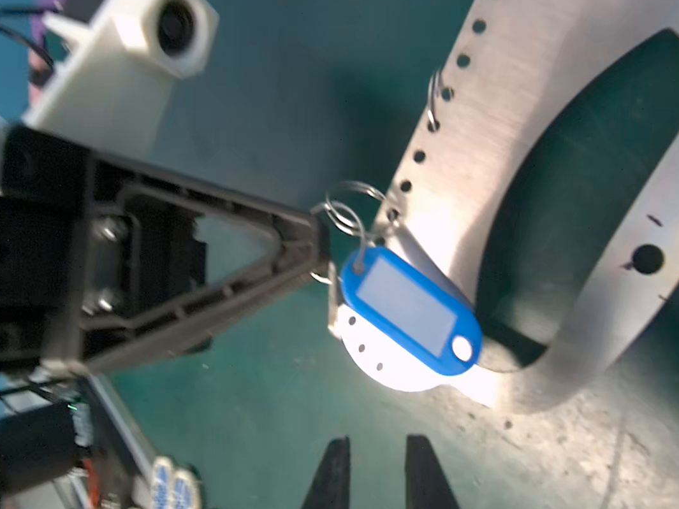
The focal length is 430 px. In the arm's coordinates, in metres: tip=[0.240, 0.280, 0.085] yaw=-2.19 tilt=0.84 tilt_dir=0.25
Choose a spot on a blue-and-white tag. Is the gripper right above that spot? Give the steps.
Blue-and-white tag: at (409, 309)
Where the gripper would land: (504, 370)
Offset right in the picture ≈ -0.019 m
Offset up in the picture ≈ 0.022 m
Picture right, in the arm's axes = (cos(yaw), sin(yaw)) = (cos(-2.19), sin(-2.19)) = (-0.580, -0.814)
Picture up, in the arm's axes = (-sin(yaw), cos(yaw)) = (0.814, -0.580)
Move = offset right · picture right + offset up · picture up = -0.019 · (-0.580, -0.814) + 0.022 · (0.814, -0.580) = (0.029, 0.003) m
New position = tip + move = (0.240, 0.280) + (0.029, 0.003) = (0.269, 0.283) m
Length of the move = √(0.029² + 0.003²) = 0.029 m
Lined up (within 0.02 m)? 0.029 ≥ 0.02, so no
